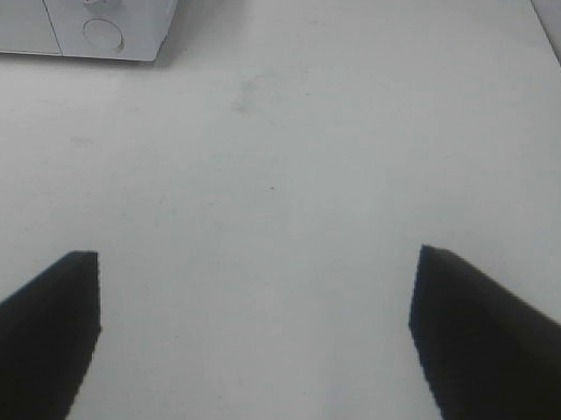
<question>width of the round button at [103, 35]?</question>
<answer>3 cm</answer>
